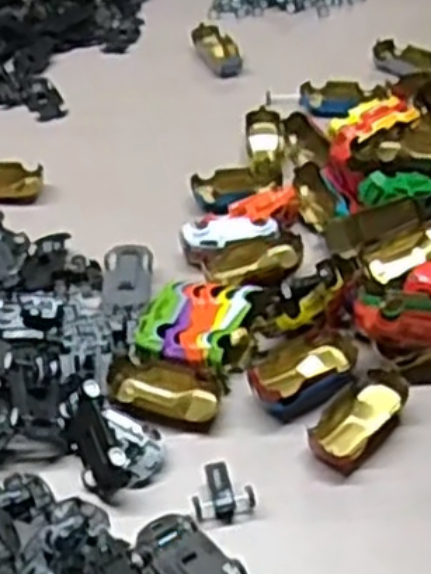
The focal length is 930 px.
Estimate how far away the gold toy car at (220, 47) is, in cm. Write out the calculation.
Edge pixels: (194, 28), (239, 73)
Real size ≈ 5.6 cm
Size in pixels = √((239 - 194)² + (73 - 28)²) = 64 px
Distance = focal length · real size / size in pixels = 930 · 5.6 / 64 = 81.4 cm
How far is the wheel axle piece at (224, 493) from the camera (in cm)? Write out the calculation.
Edge pixels: (191, 497), (256, 497)
Real size ≈ 3.3 cm
Size in pixels = 256 - 191 = 65 px
Distance = focal length · real size / size in pixels = 930 · 3.3 / 65 = 47.2 cm
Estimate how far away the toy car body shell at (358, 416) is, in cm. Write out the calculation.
Edge pixels: (400, 375), (319, 461)
Real size ≈ 6.4 cm
Size in pixels = √((400 - 319)² + (461 - 375)²) = 118 px
Distance = focal length · real size / size in pixels = 930 · 6.4 / 118 = 50.4 cm
